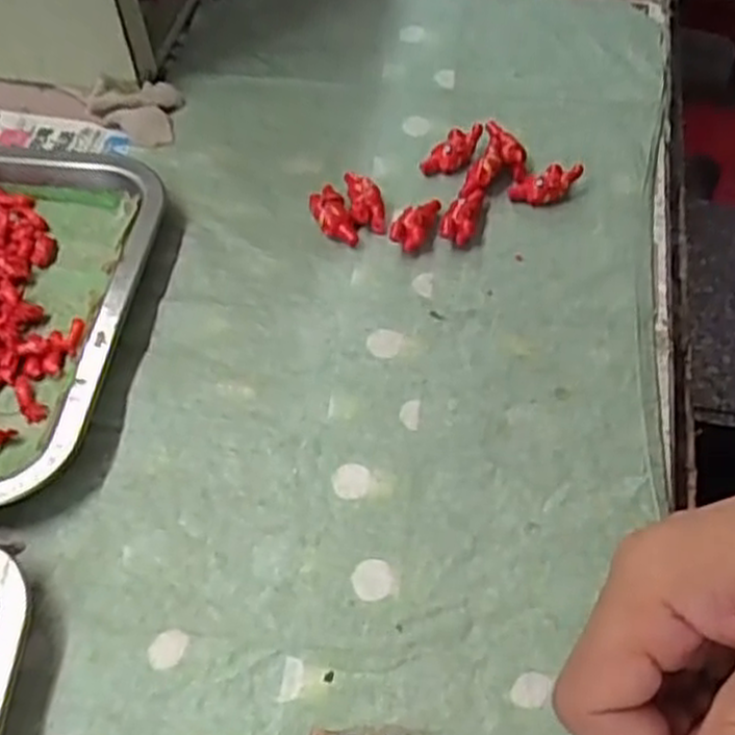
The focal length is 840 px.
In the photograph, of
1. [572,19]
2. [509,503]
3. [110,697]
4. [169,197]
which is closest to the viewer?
[110,697]

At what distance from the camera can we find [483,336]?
411 mm

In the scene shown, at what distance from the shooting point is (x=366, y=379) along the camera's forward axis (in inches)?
15.71

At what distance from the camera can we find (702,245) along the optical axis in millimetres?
1268

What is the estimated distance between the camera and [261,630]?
32.8 cm

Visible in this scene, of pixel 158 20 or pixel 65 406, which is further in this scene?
pixel 158 20

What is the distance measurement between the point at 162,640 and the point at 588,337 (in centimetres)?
23.7

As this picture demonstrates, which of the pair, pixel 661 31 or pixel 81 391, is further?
pixel 661 31

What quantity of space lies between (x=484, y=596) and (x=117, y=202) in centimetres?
28.5

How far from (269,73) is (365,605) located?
0.340 meters

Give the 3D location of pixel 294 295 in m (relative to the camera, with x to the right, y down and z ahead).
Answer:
(-0.036, -0.036, 0.429)

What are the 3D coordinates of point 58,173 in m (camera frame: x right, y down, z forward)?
(-0.162, -0.102, 0.463)

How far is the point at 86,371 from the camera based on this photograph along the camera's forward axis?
383 mm

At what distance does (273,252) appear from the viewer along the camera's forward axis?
44.7 centimetres

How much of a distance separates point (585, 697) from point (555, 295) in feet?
0.790

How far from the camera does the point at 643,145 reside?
479mm

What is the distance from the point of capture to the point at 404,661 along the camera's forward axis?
0.320 meters

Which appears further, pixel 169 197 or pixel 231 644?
pixel 169 197

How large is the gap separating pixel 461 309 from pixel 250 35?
25.1 centimetres

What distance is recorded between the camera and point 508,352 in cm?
40.5

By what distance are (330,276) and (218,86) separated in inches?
6.37

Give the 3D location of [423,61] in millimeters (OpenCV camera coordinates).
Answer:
(35, -188, 523)

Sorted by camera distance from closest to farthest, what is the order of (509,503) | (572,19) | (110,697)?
1. (110,697)
2. (509,503)
3. (572,19)
